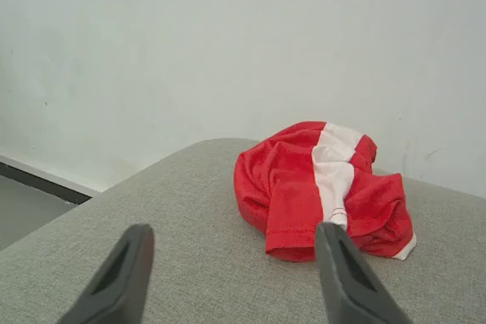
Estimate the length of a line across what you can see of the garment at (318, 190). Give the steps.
True size ≈ 13.7 cm
Edges: (235, 192), (402, 189)
Size in the image = √((402 - 235)² + (192 - 189)²) = 167 px
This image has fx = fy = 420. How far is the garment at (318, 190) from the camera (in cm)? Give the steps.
Distance = focal length × true size / size in the image = 420 × 13.7 / 167 = 34.5 cm
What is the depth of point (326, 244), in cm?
9.5
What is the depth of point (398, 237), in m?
0.335
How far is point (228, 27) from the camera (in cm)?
74.0
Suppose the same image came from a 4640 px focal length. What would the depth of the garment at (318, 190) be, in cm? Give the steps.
Distance = focal length × true size / size in the image = 4640 × 13.7 / 167 = 380.6 cm
